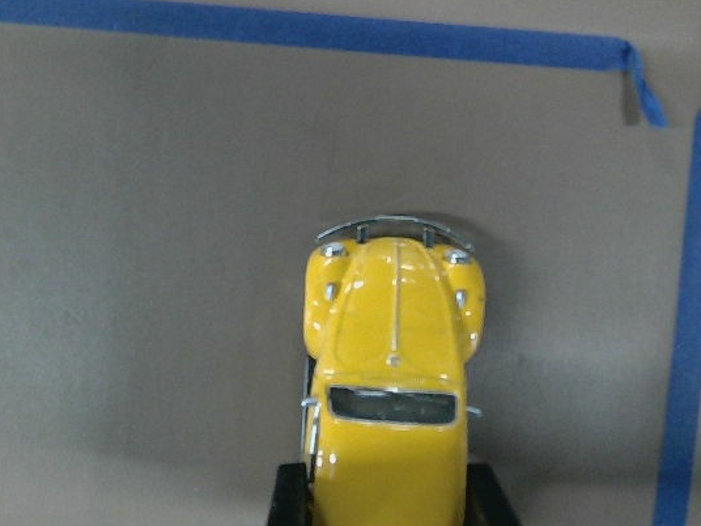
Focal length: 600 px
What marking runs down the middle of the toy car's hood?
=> A thin silvery line
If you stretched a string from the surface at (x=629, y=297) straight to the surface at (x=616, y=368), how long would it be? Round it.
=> 2 cm
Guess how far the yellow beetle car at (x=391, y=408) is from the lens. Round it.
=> 14 cm
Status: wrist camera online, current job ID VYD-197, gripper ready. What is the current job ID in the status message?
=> VYD-197
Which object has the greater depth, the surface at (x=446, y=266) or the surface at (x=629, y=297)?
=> the surface at (x=629, y=297)
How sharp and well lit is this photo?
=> It is a bit soft and grainy with rather dim lighting, but the main object is still easy to make out.
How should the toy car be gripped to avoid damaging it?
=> Hold it gently by the sides of its body and avoid pressing on the small side mirrors or the bumper.
